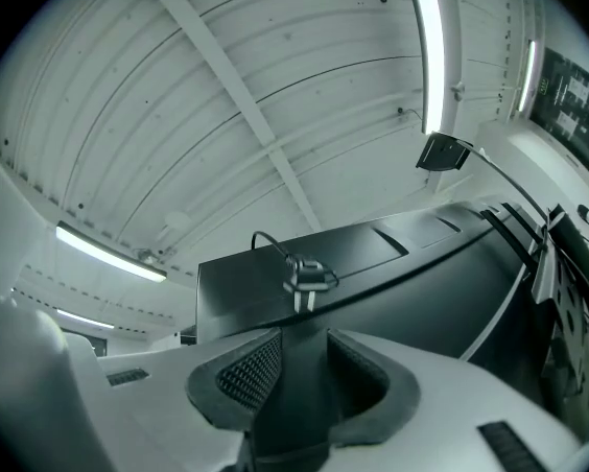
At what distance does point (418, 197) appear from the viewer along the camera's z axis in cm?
213.0

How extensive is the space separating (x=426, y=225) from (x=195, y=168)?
4.889 ft

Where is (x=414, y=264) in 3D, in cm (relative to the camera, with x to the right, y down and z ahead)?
(14.6, 3.3, 16.1)

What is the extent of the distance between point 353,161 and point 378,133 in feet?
1.258

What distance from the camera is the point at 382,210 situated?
230.8cm

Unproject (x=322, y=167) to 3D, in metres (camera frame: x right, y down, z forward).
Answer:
(0.265, -0.677, 1.492)

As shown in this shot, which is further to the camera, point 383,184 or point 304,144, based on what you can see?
point 383,184

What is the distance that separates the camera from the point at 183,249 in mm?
1695

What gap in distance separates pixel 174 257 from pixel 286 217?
1502 mm

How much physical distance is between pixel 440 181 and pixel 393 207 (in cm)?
83.9

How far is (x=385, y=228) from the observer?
232 mm

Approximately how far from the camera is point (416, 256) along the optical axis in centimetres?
17.1

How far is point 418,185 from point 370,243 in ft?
8.991

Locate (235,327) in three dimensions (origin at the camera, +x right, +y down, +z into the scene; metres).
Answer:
(-0.058, 0.087, 0.134)

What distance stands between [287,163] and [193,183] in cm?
82.1

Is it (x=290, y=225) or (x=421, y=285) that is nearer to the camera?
(x=421, y=285)

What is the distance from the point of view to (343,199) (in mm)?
1905

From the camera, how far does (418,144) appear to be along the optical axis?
1486mm

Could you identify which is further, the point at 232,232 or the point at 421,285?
the point at 232,232

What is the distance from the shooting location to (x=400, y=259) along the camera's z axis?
17.1cm

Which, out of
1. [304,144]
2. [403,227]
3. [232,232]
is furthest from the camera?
[232,232]

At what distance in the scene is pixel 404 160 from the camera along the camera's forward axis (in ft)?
5.371

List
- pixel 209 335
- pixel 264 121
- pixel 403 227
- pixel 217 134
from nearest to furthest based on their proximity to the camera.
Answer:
pixel 209 335, pixel 403 227, pixel 264 121, pixel 217 134
